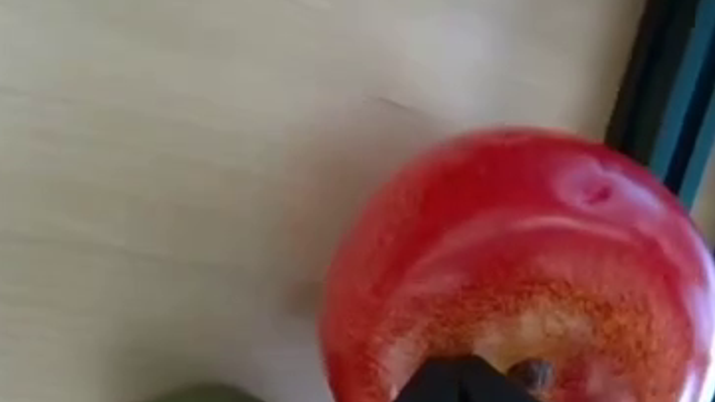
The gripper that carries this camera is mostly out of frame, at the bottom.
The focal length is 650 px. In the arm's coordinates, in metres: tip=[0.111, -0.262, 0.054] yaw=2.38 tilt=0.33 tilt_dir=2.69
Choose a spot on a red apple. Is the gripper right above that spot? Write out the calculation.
Red apple: pixel (525, 290)
Spot straight below the gripper: (338, 296)
Offset right in the picture ≈ 0.017 m
Offset up in the picture ≈ 0.017 m
Picture right, in the arm's axes = (cos(yaw), sin(yaw)) = (cos(2.38), sin(2.38)) = (-0.724, 0.690)
Picture up, in the arm's axes = (-sin(yaw), cos(yaw)) = (-0.690, -0.724)
Move = offset right × picture right + offset up × picture up = 0.017 × (-0.724, 0.690) + 0.017 × (-0.690, -0.724) = (-0.024, -0.001) m
New position = tip + move = (0.111, -0.262) + (-0.024, -0.001) = (0.087, -0.263) m
Length of the move = √((-0.024)² + (-0.001)²) = 0.024 m
Lined up (within 0.02 m)? 0.024 ≥ 0.02, so no
